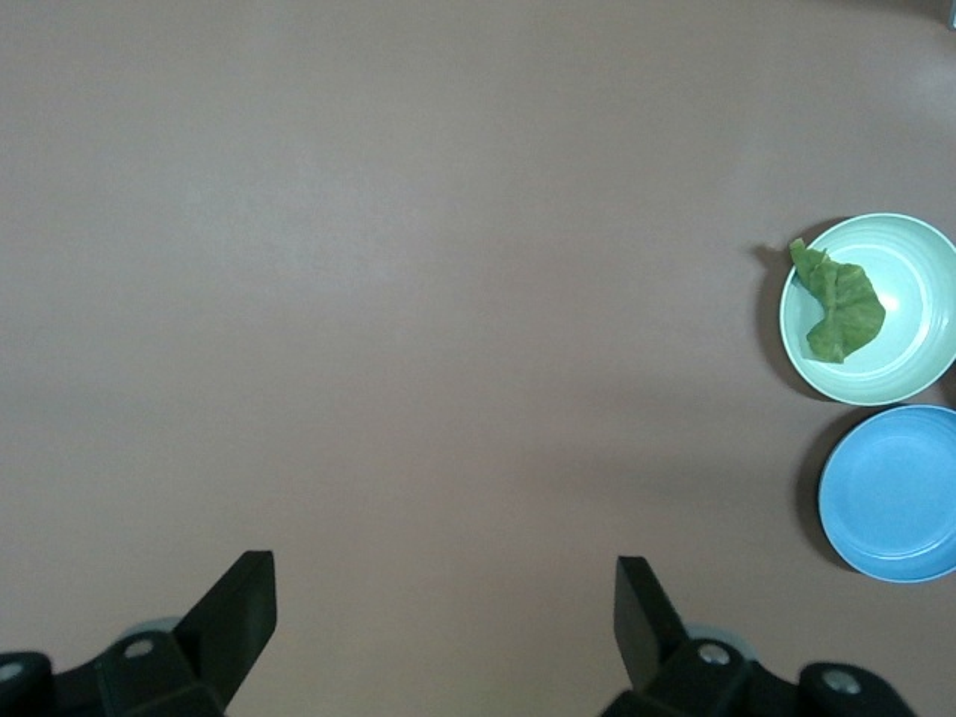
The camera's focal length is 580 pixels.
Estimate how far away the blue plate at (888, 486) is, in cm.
64.5
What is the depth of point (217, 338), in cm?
62.3
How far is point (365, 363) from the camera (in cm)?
62.6
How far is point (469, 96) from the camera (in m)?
0.596
